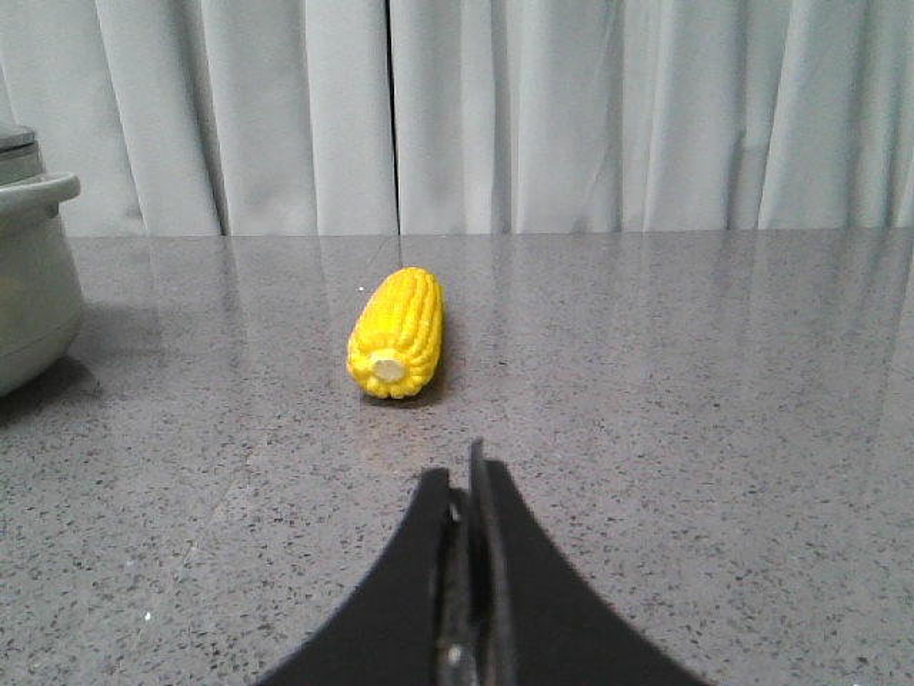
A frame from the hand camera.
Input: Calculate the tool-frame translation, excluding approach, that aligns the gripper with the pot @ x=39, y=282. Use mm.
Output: left 232 millimeters, then down 43 millimeters
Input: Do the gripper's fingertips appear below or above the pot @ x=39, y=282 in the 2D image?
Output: below
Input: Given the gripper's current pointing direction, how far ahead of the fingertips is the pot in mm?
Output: 274 millimeters
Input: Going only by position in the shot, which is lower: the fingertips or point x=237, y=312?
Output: the fingertips
